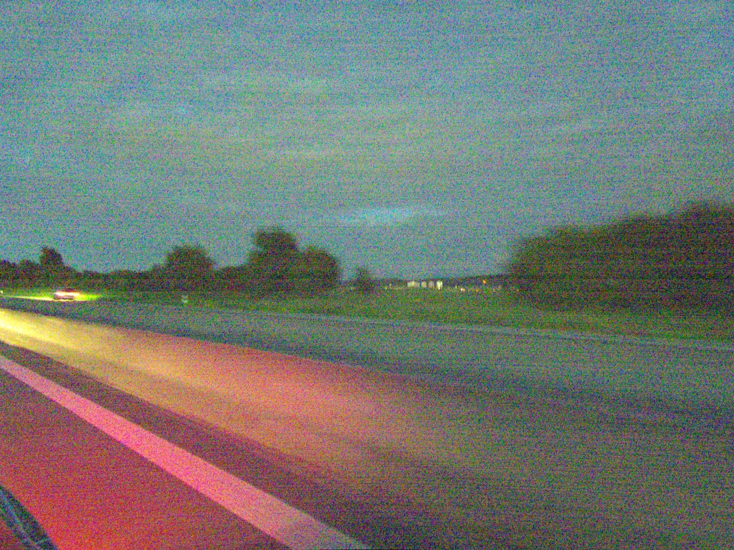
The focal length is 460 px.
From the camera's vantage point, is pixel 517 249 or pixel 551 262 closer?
pixel 551 262

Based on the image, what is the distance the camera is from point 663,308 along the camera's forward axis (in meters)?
22.1

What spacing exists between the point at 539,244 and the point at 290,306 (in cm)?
1951

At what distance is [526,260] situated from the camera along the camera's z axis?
2682cm

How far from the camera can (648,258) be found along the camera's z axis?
23024 millimetres

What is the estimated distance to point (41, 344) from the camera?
31.9 feet

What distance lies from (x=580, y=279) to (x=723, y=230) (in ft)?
21.4

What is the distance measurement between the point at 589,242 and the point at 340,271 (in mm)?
22160

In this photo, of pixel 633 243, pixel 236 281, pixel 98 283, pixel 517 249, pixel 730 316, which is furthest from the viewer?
pixel 98 283

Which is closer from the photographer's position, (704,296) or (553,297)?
(704,296)

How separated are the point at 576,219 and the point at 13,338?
1035 inches

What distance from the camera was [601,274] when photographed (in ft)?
79.9

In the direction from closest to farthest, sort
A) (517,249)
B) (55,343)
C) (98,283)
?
(55,343), (517,249), (98,283)

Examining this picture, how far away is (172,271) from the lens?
189ft

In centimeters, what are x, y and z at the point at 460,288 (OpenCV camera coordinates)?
(703, 102, 3427)

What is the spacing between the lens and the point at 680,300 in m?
21.9

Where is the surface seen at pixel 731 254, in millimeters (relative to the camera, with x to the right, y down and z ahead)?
(16256, -898, 20374)

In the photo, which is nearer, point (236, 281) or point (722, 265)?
point (722, 265)

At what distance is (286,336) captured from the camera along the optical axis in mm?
9475

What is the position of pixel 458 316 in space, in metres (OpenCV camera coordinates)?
(5.16, 2.32, 25.99)

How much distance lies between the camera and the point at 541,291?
26070 millimetres

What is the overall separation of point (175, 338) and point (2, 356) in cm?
378

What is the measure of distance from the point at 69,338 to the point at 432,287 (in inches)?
1192
